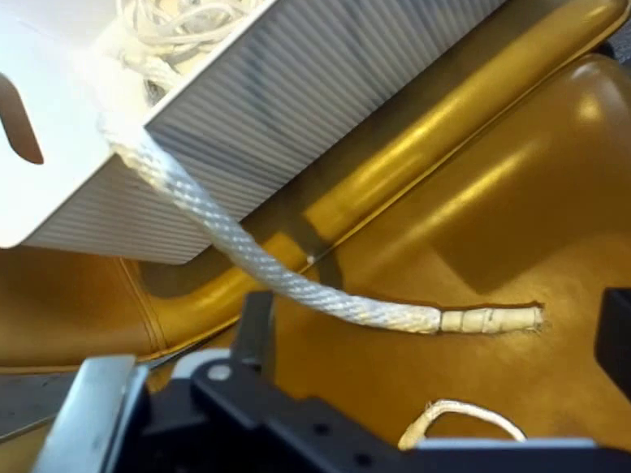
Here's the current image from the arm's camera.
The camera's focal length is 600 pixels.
lens-to-spot at pixel (518, 267) distance - 387 mm
farther one between the spot at pixel (83, 173) and the spot at pixel (408, 147) - The spot at pixel (408, 147)
est. distance the spot at pixel (408, 147) to the spot at pixel (315, 365) - 173 mm
measured depth of the spot at pixel (508, 386) - 379 mm
the spot at pixel (508, 386) to the spot at pixel (545, 60) straight line - 214 mm
